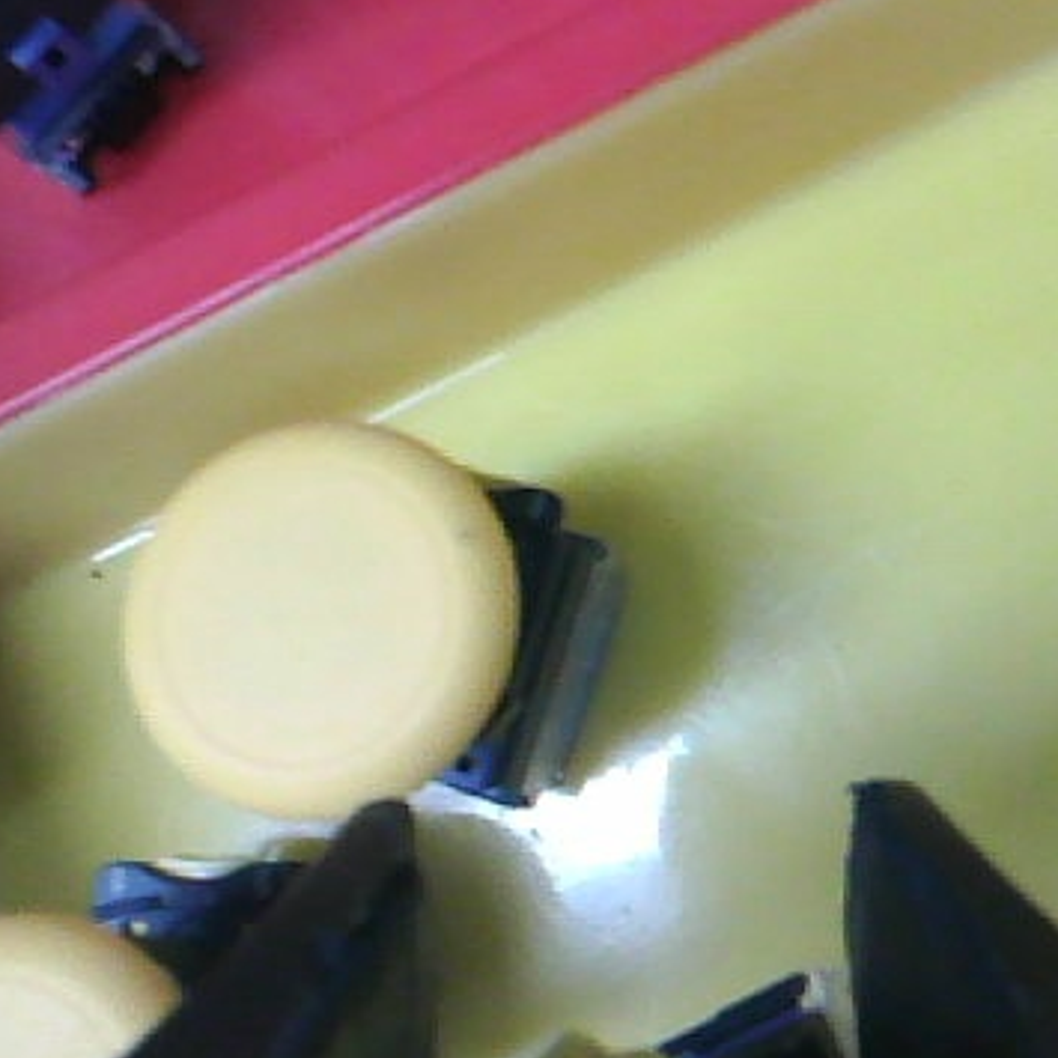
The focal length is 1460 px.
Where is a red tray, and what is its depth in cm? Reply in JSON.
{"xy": [412, 4], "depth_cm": 23.6}
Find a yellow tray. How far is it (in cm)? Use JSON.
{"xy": [1047, 362], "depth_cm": 21.1}
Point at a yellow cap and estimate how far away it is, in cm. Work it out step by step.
Pixel: (320, 618)
Edge pixels: (321, 424), (321, 818)
Apparent span = 818 - 424 = 394 px
Real span ≈ 3.8 cm
Distance = focal length * real span / apparent span = 1460 * 3.8 / 394 = 14.1 cm
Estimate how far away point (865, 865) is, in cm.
10.6
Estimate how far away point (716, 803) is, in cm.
20.7
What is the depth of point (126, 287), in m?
0.202
